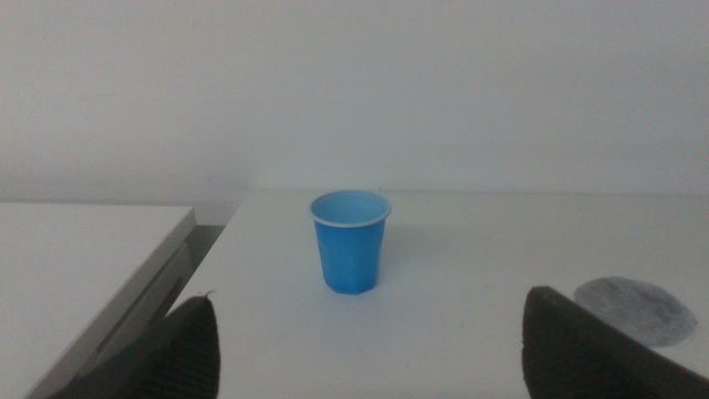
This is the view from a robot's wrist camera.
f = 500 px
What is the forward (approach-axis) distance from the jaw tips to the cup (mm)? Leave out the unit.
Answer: 322
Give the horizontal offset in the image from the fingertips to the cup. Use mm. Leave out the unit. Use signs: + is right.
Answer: -7
